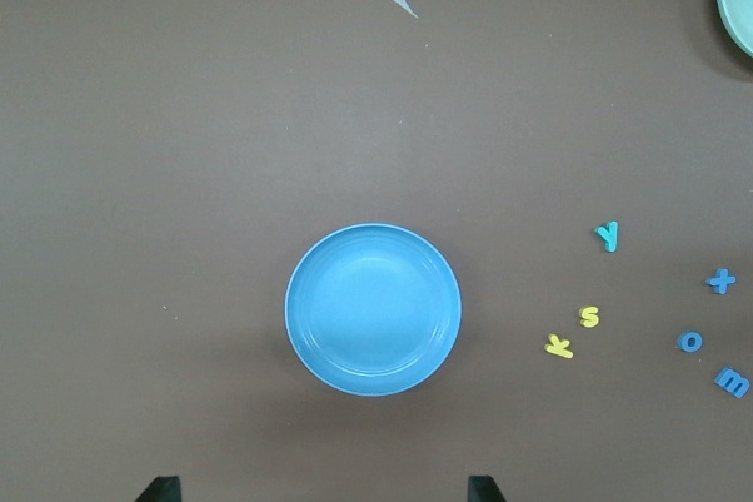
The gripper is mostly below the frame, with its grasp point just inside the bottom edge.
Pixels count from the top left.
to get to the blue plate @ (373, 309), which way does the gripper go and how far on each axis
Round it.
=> Right: 3 cm; up: 2 cm; forward: 40 cm
